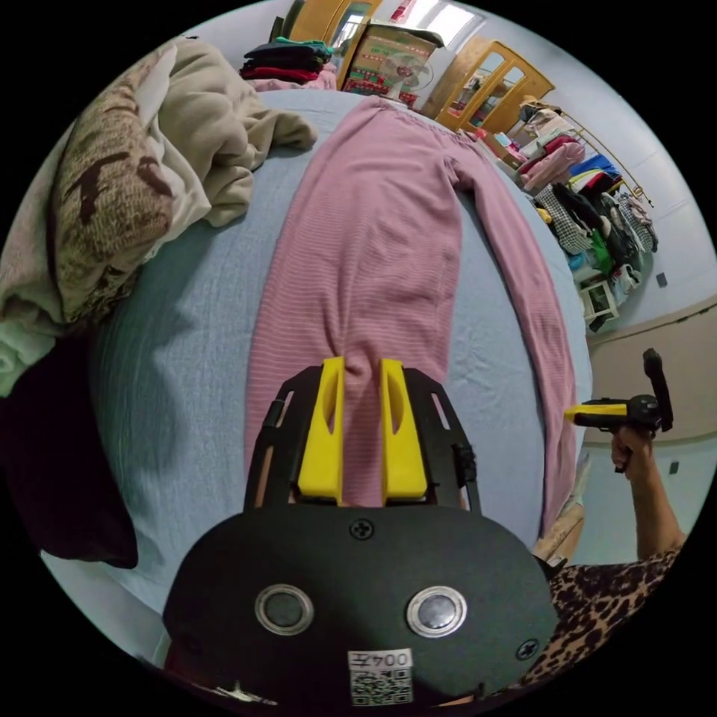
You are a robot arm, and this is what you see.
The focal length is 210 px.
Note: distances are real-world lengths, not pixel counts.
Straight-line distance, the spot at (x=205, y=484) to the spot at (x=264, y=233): 21.5 cm.
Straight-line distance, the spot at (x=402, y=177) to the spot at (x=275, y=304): 24.5 cm.
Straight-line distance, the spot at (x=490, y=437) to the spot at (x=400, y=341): 14.6 cm.
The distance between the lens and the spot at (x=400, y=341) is 16.8 cm.
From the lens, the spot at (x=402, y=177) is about 21.1 cm away.
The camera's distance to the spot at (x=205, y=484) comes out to 11.8 cm.
